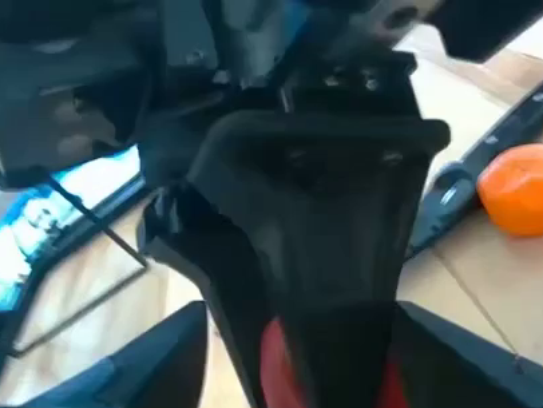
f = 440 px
Mirror the photo across its vertical centre line. From the small orange at pixel (532,179), which way is the slim black-handled knife at pixel (448,201) now, left or right?
=> right
If a spotlight crossed the photo starting at the left edge, would it light the small orange at pixel (532,179) after or before lighting the centre?
=> after
Suppose someone pokes the slim black-handled knife at pixel (448,201) so it slides right in the picture; does it go toward the centre or away from the centre of the frame?
=> away from the centre
